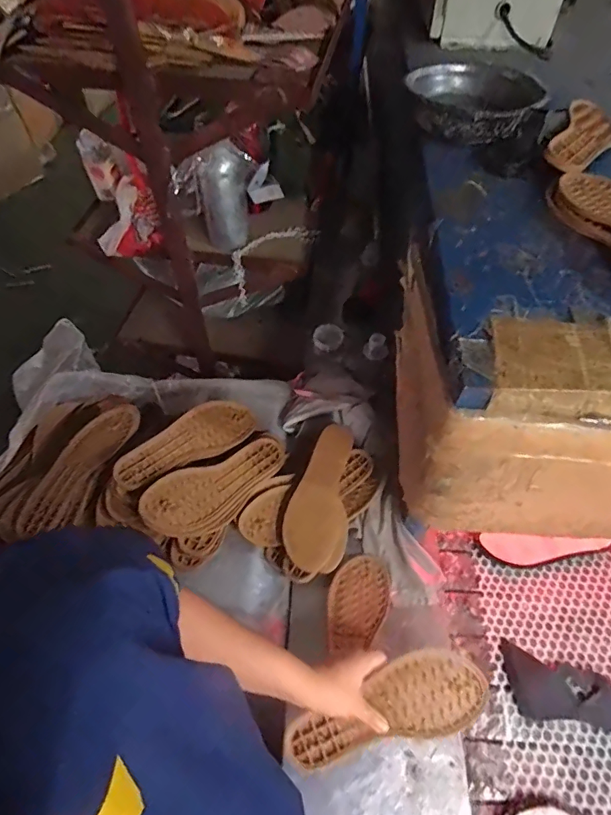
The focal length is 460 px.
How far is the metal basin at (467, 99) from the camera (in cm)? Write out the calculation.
Endpoints: (408, 91), (547, 91)
Actual size ~ 22.9 cm
Size in pixels = 547 - 408 = 139 px
Distance from the camera = focal length * actual size / size in pixels = 460 * 22.9 / 139 = 75.8 cm
